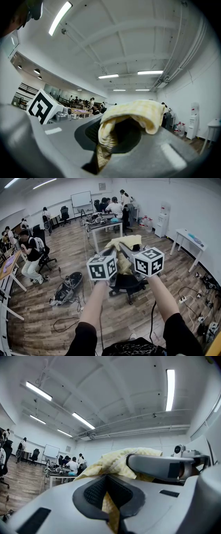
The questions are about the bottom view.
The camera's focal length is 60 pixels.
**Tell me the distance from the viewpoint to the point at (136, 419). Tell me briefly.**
The camera is 2.70 m from the point at (136, 419).

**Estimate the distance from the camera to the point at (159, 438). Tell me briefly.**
Roughly 2.29 m.

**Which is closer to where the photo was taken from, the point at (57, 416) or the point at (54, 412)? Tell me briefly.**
Pretty sure it's the point at (54, 412).

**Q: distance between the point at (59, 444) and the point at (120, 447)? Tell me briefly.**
It's about 4.81 m.

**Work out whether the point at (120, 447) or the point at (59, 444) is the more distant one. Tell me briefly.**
the point at (59, 444)

